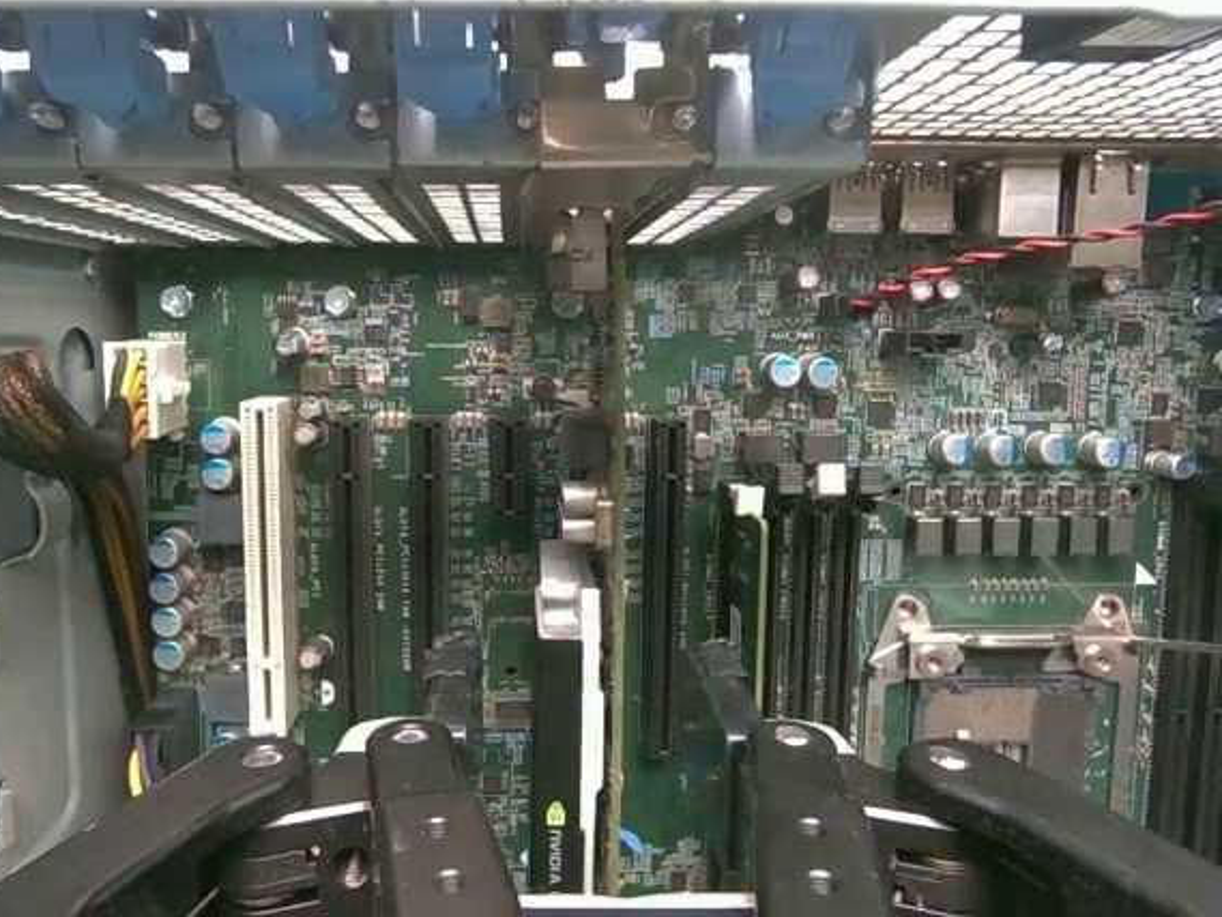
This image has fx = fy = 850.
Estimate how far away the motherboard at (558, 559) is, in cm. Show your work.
Actual span ≈ 27.4 cm
Opposite edges: (155, 585), (1169, 521)
Apparent span = √((1169 - 155)² + (585 - 521)²) = 1016 px
Depth = focal length · actual span / apparent span = 850 · 27.4 / 1016 = 22.9 cm
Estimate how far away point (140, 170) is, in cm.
11.2
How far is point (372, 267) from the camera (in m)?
0.219
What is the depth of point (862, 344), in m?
0.222
